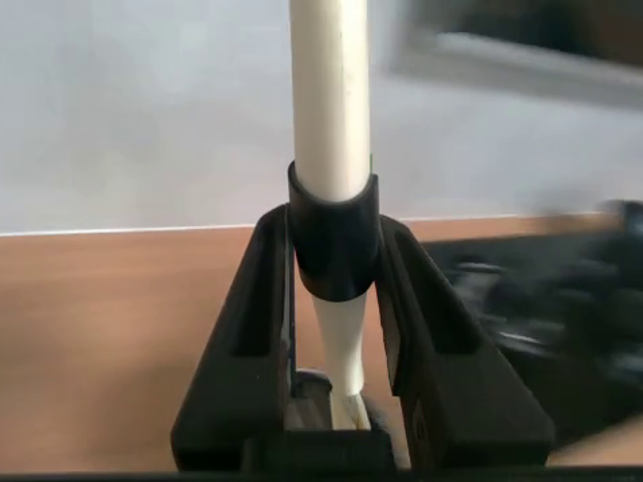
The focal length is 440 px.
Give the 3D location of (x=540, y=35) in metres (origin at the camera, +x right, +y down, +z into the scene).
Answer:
(0.330, -0.311, 0.670)

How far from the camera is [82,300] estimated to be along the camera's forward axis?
21.54 inches

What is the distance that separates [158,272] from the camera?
2.041 ft

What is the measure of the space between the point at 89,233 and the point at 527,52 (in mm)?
725

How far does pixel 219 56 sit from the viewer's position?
57.2 centimetres

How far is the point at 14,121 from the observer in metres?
0.524

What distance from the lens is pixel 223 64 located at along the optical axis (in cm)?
58.1

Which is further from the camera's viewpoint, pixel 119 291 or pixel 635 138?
pixel 635 138

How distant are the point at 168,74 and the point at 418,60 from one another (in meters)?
0.389

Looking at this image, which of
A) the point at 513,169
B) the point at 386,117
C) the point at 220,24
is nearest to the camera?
the point at 220,24

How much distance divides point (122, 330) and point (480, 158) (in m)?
0.756

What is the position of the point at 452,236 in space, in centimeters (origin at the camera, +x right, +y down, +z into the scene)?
(28.4, -1.0, 96.7)

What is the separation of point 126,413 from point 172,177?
13.98 inches

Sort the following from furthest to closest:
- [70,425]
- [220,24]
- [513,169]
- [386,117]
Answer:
[513,169] → [386,117] → [220,24] → [70,425]

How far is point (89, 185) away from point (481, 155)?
2.438ft

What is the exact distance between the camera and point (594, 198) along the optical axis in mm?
1132

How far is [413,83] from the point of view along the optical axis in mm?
726

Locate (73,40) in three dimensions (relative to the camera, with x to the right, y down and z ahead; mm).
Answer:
(-291, -235, 492)

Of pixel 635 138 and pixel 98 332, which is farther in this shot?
pixel 635 138

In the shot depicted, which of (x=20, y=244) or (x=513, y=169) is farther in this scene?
(x=513, y=169)

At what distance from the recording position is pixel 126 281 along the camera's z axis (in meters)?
0.592

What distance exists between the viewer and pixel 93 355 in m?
0.495

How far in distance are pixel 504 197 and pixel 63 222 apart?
930mm
